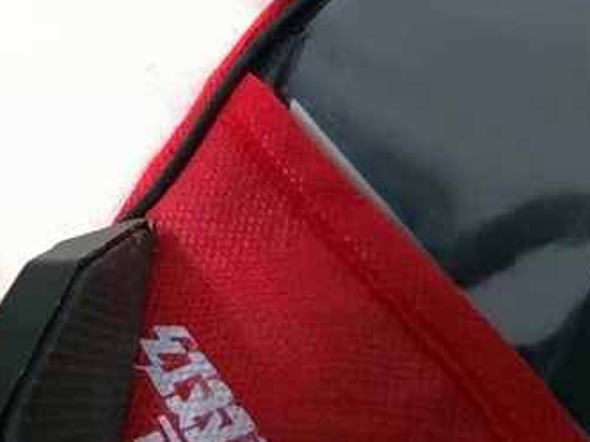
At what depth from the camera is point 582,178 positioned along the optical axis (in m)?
0.101

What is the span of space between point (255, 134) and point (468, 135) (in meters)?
0.032

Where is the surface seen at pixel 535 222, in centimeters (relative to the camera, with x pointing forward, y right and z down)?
(10.0, 3.5, 0.0)

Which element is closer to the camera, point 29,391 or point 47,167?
point 29,391

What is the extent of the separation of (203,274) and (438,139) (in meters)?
0.040

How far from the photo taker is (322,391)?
0.296ft

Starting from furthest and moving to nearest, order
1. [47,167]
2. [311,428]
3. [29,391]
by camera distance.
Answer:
1. [47,167]
2. [311,428]
3. [29,391]

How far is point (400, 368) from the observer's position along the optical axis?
0.091 metres

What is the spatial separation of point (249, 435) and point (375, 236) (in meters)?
0.031

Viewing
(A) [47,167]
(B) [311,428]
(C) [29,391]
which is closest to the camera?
(C) [29,391]

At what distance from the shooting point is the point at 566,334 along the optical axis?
96mm

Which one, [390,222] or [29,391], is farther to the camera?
[390,222]

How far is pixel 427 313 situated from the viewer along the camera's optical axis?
0.301 ft

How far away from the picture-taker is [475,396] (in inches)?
3.45

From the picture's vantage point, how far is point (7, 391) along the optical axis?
6.3cm

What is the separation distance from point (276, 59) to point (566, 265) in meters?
0.055

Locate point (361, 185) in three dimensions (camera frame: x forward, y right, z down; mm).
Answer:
(106, 10, -5)

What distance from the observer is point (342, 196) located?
0.101 metres

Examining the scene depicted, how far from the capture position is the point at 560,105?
10.4 cm

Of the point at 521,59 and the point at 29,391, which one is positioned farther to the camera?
the point at 521,59

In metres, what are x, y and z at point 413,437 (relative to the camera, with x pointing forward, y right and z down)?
(0.086, 0.014, 0.026)
